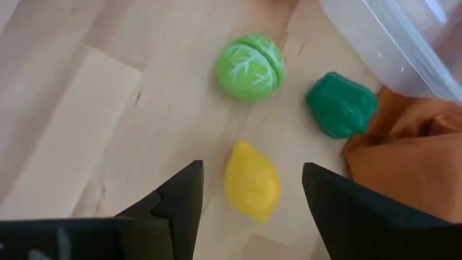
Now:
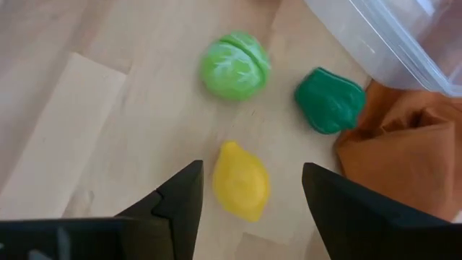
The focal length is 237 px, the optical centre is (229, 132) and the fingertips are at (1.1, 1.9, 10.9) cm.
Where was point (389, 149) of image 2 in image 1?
[399, 156]
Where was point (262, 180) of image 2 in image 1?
[273, 182]
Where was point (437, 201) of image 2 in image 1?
[447, 208]
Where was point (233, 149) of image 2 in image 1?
[246, 150]
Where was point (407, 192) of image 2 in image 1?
[417, 199]
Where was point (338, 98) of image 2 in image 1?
[350, 103]
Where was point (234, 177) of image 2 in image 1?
[245, 177]
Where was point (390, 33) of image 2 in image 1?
[405, 39]
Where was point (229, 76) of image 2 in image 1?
[245, 77]
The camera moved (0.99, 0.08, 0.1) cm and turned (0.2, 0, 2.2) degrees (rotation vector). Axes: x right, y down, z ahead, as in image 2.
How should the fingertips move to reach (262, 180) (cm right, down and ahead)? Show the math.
In image 1: (273, 182)
Lens distortion: small
With the camera's turn undone = (273, 182) rotated by (-0.2, 0, -2.2) degrees = (275, 181)
Shift in x = 275 - 262 = 13 px
Pixels from centre = 275 - 229 = 46 px
Depth = (focal length · move right - pixels from centre · move ahead) / shift = (237 · 0.99 - 46 · 0.1) / 13 = (234.63 - 4.6) / 13 = 230.03 / 13 = 17.7 cm
Right of the camera = (x - centre x) · depth / focal length = (262 - 229) · 17.7 / 237 = 2.5 cm
Down from the camera = (y - centre y) · depth / focal length = (180 - 132) · 17.7 / 237 = 3.6 cm
Offset = (right, down, depth) - fingertips = (2.5, 3.6, 17.7) - (1.1, 1.9, 10.9) = (1.4, 1.7, 6.8) cm
Between the fingers? no
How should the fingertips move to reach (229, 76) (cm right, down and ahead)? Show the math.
In image 1: (245, 77)
Lens distortion: small
With the camera's turn undone = (245, 77) rotated by (-0.2, 0, -2.2) degrees = (243, 77)
Shift in x = 243 - 229 = 14 px
Pixels from centre = 243 - 229 = 14 px
Depth = (focal length · move right - pixels from centre · move ahead) / shift = (237 · 0.99 - 14 · 0.1) / 14 = (234.63 - 1.4) / 14 = 233.23 / 14 = 16.7 cm
Right of the camera = (x - centre x) · depth / focal length = (229 - 229) · 16.7 / 237 = 0.0 cm
Down from the camera = (y - centre y) · depth / focal length = (76 - 132) · 16.7 / 237 = -3.9 cm
Offset = (right, down, depth) - fingertips = (0.0, -3.9, 16.7) - (1.1, 1.9, 10.9) = (-1.1, -5.8, 5.8) cm
Between the fingers? no
